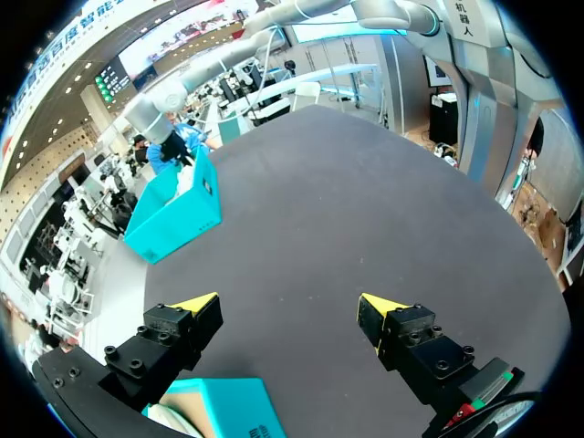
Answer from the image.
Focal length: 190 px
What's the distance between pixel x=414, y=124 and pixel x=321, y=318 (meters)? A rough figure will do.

Approx. 2.32 meters.

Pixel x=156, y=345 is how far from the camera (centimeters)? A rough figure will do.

Approx. 5 centimeters.

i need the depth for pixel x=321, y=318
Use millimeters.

Approx. 284 millimeters.

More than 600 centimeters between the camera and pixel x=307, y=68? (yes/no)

No.

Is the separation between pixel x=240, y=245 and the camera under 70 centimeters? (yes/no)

Yes.

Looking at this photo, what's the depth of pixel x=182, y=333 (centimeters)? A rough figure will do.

Approx. 6 centimeters.

